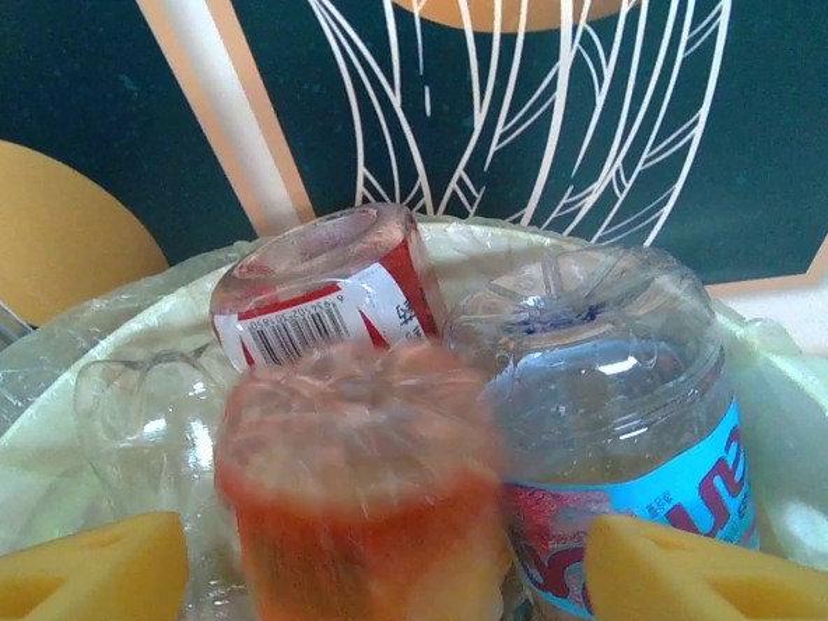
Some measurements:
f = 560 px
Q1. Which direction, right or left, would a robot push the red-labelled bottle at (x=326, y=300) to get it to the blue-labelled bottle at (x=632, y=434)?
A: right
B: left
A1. A

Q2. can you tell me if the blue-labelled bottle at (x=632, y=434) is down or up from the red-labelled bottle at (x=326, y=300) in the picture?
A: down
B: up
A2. A

